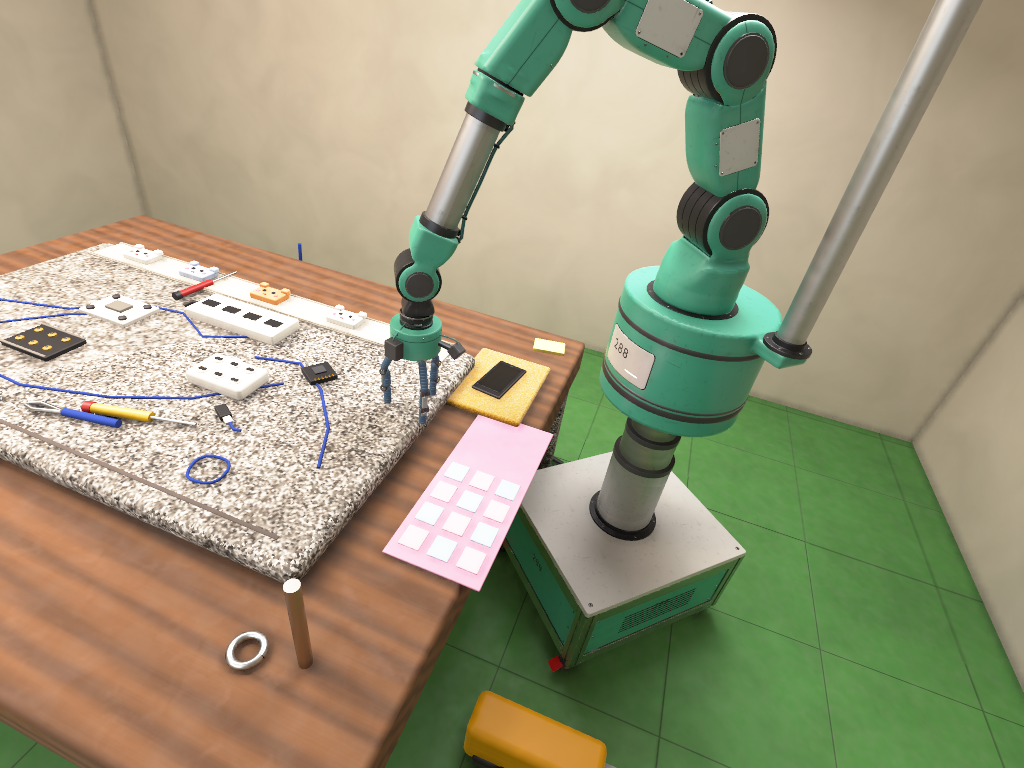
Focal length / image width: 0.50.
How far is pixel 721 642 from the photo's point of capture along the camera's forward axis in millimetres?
1610

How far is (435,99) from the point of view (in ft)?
8.392

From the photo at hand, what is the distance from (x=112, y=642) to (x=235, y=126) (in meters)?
3.098

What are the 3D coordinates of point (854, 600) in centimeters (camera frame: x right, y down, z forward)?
(116.7, 73.8, 180.0)

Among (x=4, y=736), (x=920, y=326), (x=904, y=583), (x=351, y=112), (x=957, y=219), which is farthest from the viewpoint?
(x=351, y=112)

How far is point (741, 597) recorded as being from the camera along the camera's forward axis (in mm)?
1751

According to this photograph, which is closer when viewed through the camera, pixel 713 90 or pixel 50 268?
pixel 713 90

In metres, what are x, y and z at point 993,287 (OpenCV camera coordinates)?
(1.988, -0.398, 2.181)

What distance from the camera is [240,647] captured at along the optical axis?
2.441ft

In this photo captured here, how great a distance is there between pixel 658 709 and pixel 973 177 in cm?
224.4

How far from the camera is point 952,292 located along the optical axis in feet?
7.346

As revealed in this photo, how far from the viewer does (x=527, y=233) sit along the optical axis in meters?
2.745

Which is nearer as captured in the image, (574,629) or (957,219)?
(574,629)

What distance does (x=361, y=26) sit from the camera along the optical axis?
2502mm

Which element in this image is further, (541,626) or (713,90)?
(541,626)

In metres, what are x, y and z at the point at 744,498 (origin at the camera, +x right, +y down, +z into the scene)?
(0.942, 0.464, 2.139)

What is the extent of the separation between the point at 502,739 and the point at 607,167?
225.0 cm

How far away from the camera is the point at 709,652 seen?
157.8 centimetres

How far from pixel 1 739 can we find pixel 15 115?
120.84 inches

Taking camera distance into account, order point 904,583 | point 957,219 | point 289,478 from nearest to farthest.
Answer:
point 289,478
point 904,583
point 957,219

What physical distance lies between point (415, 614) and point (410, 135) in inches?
98.65

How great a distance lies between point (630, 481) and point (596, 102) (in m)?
1.772

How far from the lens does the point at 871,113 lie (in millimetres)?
2030
